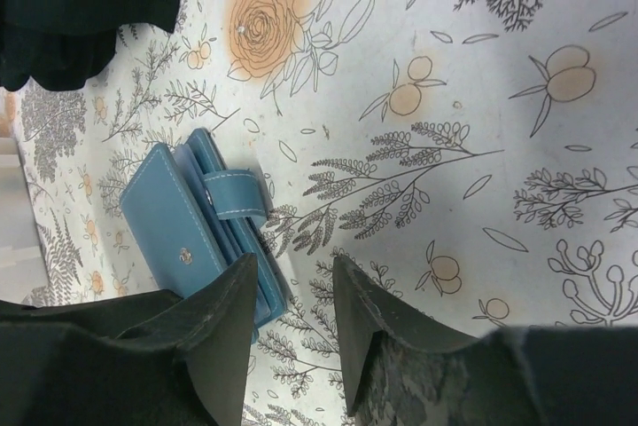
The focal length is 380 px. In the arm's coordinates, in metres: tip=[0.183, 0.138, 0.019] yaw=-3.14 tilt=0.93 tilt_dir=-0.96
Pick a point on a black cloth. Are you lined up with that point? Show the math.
Black cloth: pixel (4, 42)
Spot straight below the gripper: (322, 254)
Error right in the image ≈ -0.164 m
Error up in the image ≈ 0.102 m
Image right, in the arm's axes = (cos(yaw), sin(yaw)) = (cos(-3.14), sin(-3.14)) = (-1.000, -0.002)
Image up, in the arm's axes = (-sin(yaw), cos(yaw)) = (0.002, -1.000)
Move = error right × image right + error up × image up = -0.164 × (-1.000, -0.002) + 0.102 × (0.002, -1.000) = (0.164, -0.102) m
Goal = tip + move = (0.183, 0.138) + (0.164, -0.102) = (0.347, 0.036) m
Distance to move = √(0.164² + (-0.102)²) = 0.193 m
Lined up (within 0.02 m)? 0.193 ≥ 0.02, so no
